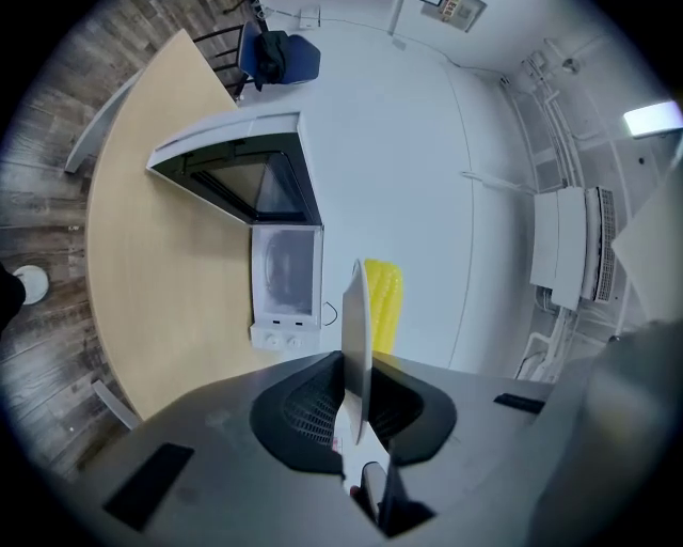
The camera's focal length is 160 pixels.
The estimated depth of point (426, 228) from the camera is 100.8 cm.
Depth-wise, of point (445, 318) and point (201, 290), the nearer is point (201, 290).
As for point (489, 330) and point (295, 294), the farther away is point (489, 330).
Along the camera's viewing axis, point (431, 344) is 113.9 cm out.
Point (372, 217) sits 98.2 cm from the camera.
